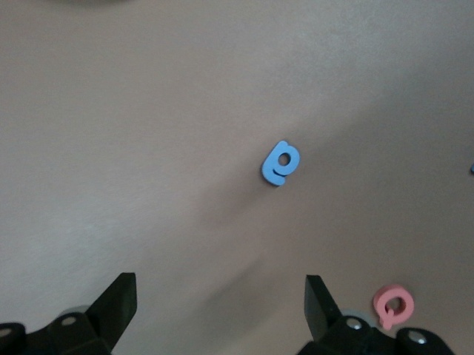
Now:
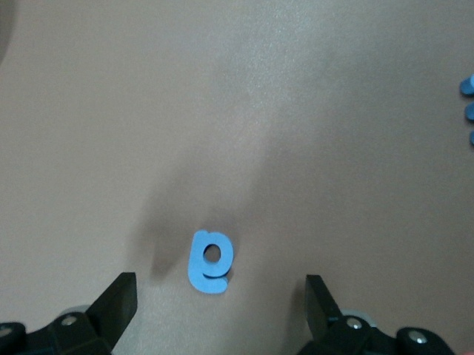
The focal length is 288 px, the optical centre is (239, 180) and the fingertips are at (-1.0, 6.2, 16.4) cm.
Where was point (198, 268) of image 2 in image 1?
[272, 164]
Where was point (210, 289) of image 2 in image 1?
[273, 180]
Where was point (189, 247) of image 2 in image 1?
[272, 149]
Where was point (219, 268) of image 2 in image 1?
[285, 170]
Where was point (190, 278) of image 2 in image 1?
[265, 167]
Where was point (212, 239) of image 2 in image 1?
[289, 150]
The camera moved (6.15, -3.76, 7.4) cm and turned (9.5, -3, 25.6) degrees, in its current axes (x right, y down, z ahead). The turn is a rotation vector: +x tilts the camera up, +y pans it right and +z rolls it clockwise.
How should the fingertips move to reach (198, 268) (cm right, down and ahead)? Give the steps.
Same point in image 1: (272, 164)
Lens distortion: small
With the camera's turn undone = (272, 164) rotated by (-9.5, 3, -25.6) degrees = (287, 194)
Disparity in x = 287 − 198 = 89 px
Pixels from centre = 287 − 239 = 48 px
Depth = (focal length × move right − pixels from centre × move ahead) ÷ disparity = (288 × 6.15 − 48 × 7.4) ÷ 89 = (1771.2 − 355.2) ÷ 89 = 1416 ÷ 89 = 15.9 cm
Right of the camera = (x − centre x) × depth ÷ focal length = (198 − 239) × 15.9 ÷ 288 = -2.3 cm
Down from the camera = (y − centre y) × depth ÷ focal length = (268 − 180) × 15.9 ÷ 288 = 4.9 cm
From the fingertips = (right, down, depth) − fingertips = (-2.3, 4.9, 15.9) − (-1.0, 6.2, 16.4) = (-1.3, -1.3, -0.5) cm
If I closed now, would that point be between the fingertips? maybe
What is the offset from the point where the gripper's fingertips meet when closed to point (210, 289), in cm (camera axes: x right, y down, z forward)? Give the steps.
Same point in image 1: (273, 180)
Lens distortion: small
With the camera's turn undone = (273, 180) rotated by (-9.5, 3, -25.6) degrees = (296, 208)
Disparity in x = 296 − 210 = 86 px
Pixels from centre = 296 − 239 = 57 px
Depth = (focal length × move right − pixels from centre × move ahead) ÷ disparity = (288 × 6.15 − 57 × 7.4) ÷ 86 = (1771.2 − 421.8) ÷ 86 = 1349.4 ÷ 86 = 15.7 cm
Right of the camera = (x − centre x) × depth ÷ focal length = (210 − 239) × 15.7 ÷ 288 = -1.6 cm
Down from the camera = (y − centre y) × depth ÷ focal length = (289 − 180) × 15.7 ÷ 288 = 5.9 cm
From the fingertips = (right, down, depth) − fingertips = (-1.6, 5.9, 15.7) − (-1.0, 6.2, 16.4) = (-0.6, -0.3, -0.7) cm
If I closed now, would that point be between the fingertips? yes
